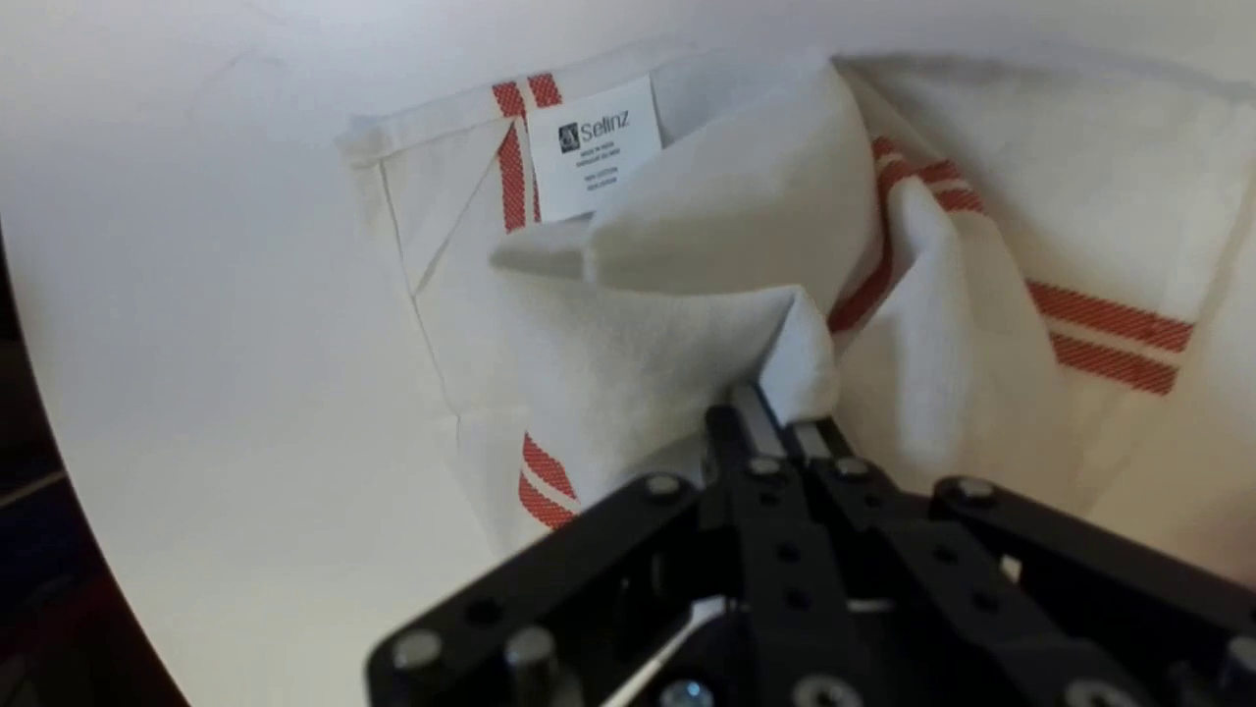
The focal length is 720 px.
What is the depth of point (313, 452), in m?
0.351
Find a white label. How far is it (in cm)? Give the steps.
Location: (594, 147)
Edge pixels: (534, 170), (661, 128)
Size in the image = sqrt((661 - 534)^2 + (170 - 128)^2) = 134 px
Real size ≈ 5.1 cm
Depth = focal length * real size / size in the image = 720 * 5.1 / 134 = 27.4 cm
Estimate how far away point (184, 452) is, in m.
0.375
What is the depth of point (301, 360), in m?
0.335
